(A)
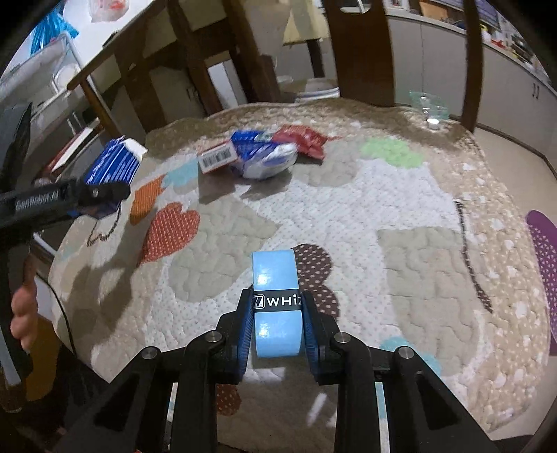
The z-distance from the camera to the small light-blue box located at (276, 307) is 10 cm.
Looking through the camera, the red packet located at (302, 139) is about 23 cm away.
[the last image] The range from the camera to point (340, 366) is 6 cm.
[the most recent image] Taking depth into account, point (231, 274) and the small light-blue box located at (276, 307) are 8 cm apart.
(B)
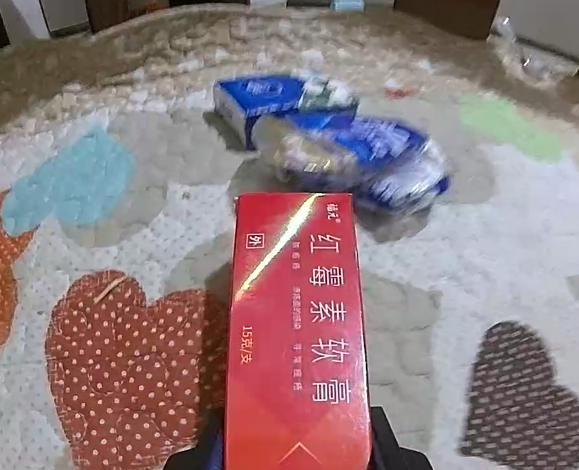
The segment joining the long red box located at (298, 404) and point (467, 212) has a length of 16 cm.
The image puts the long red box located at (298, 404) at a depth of 9 cm.
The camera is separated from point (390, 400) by 14 cm.
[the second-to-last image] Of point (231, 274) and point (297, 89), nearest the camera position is point (231, 274).
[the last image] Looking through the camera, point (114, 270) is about 17 cm away.
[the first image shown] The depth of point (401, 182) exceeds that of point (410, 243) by 4 cm.
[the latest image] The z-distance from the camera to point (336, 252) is 12 cm.
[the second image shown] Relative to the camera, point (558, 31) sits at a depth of 139 cm.
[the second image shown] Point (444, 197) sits 21 cm from the camera.
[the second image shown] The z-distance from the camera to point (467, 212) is 20 cm.
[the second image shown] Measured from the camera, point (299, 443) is 9 cm away.
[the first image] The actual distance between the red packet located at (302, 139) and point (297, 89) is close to 81 cm.
